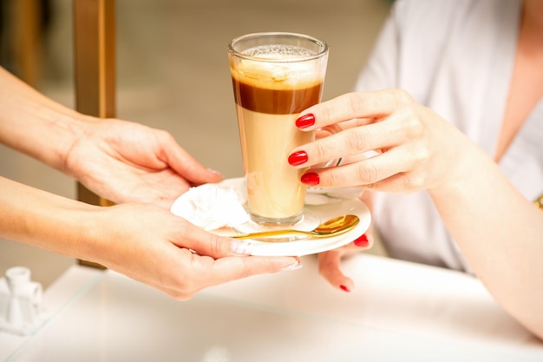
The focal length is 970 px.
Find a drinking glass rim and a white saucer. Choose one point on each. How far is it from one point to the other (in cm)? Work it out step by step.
Drinking glass rim: at (278, 34), depth ≈ 78.7 cm
White saucer: at (308, 241), depth ≈ 77.2 cm
Offset in the image plane ≈ 16.9 cm
Depth offset = 78.7 - 77.2 = 1.5 cm
Straight-line distance = √(offset in the image plane² + depth offset²) = √(16.9² + 1.5²) = 17.0 cm
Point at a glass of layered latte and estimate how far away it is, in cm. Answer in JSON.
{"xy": [273, 116], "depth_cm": 76.6}
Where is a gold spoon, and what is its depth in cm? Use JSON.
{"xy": [317, 233], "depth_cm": 78.9}
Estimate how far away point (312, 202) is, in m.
0.863
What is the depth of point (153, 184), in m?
0.884
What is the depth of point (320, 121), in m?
0.746
